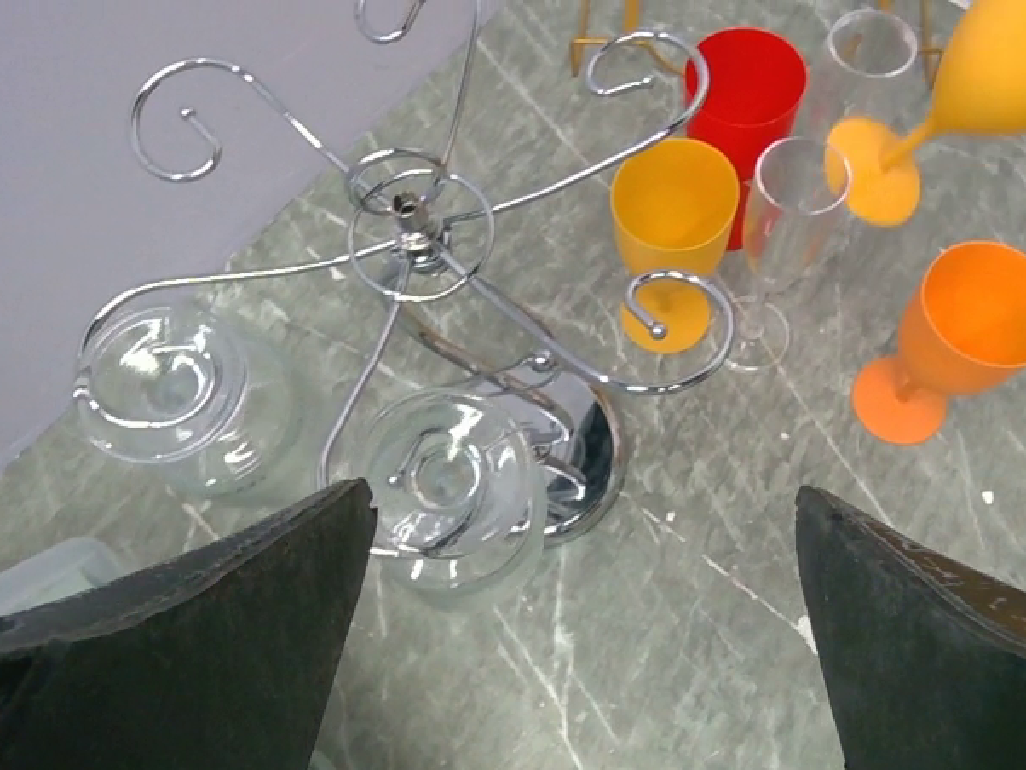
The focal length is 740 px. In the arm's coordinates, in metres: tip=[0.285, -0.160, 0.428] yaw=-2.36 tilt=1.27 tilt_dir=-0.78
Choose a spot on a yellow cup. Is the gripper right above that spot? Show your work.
Yellow cup: at (674, 186)
Spot straight below the gripper: (621, 653)
Gap right in the image ≈ 0.037 m
Gap up in the image ≈ 0.303 m
Image right, in the arm's axes = (cos(yaw), sin(yaw)) = (cos(-2.36), sin(-2.36)) = (-0.710, -0.704)
Image up, in the arm's axes = (-sin(yaw), cos(yaw)) = (0.704, -0.710)
Move = gap right × image right + gap up × image up = 0.037 × (-0.710, -0.704) + 0.303 × (0.704, -0.710) = (0.187, -0.241) m
New position = tip + move = (0.285, -0.160) + (0.187, -0.241) = (0.472, -0.401) m
Distance to move = √(0.187² + (-0.241)²) = 0.305 m
Lined up (within 0.02 m)? 0.305 ≥ 0.02, so no
